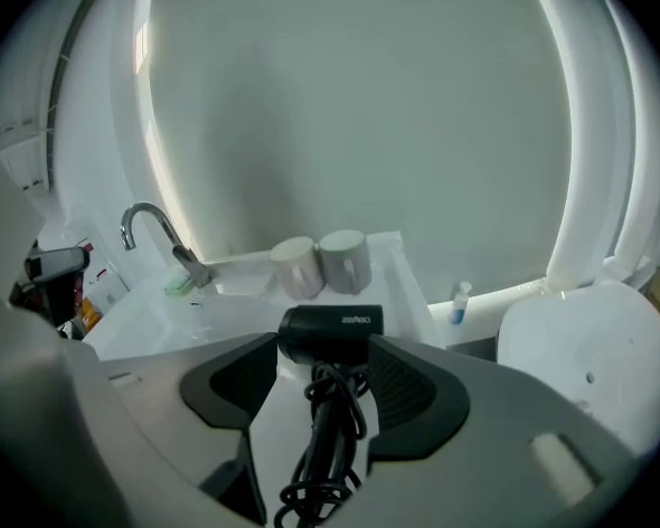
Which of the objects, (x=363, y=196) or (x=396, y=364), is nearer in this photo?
(x=396, y=364)

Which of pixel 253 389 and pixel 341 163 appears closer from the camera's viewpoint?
pixel 253 389

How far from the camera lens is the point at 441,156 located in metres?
0.335

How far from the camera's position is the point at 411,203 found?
41.5 cm

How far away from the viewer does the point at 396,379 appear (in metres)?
0.065

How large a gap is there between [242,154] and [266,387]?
539 mm

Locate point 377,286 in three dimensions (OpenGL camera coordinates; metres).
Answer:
(0.085, -0.042, -0.297)

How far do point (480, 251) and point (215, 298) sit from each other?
31.39 inches

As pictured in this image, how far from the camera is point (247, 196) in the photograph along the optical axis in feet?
1.517

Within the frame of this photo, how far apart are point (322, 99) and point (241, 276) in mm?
488

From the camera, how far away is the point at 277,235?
1.712 ft

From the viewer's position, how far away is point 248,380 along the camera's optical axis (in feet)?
0.212

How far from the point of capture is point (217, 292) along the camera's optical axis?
37.3 cm

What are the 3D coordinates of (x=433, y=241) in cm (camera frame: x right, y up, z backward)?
(31.2, 6.6, -46.1)

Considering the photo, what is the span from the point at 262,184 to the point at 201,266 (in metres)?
0.286

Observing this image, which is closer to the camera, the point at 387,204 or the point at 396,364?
the point at 396,364

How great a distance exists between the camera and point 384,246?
1.099ft

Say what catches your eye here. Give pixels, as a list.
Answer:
- coiled cord [318,465]
